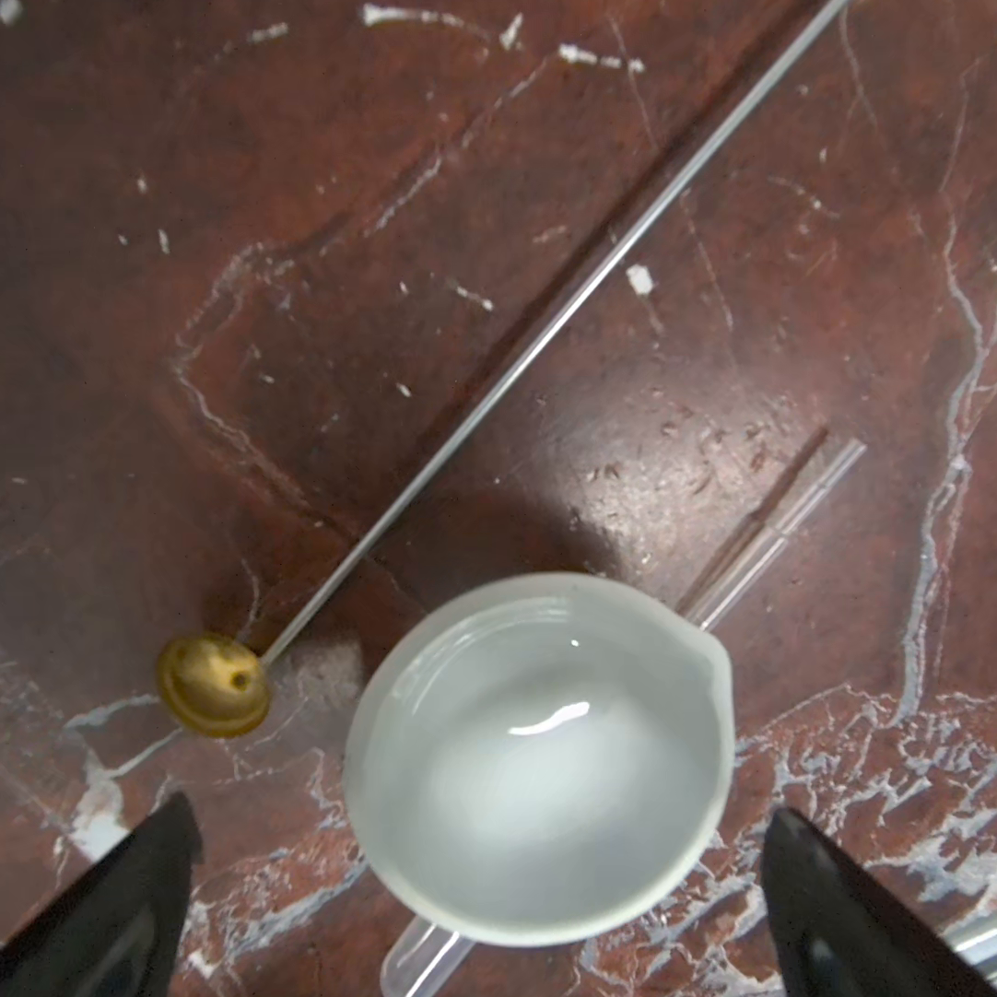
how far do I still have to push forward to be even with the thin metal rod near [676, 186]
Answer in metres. 0.052
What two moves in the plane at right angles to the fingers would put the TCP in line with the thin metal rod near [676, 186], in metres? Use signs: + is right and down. (+0.035, -0.084)
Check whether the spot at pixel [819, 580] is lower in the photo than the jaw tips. no
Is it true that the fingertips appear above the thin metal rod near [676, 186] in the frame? no
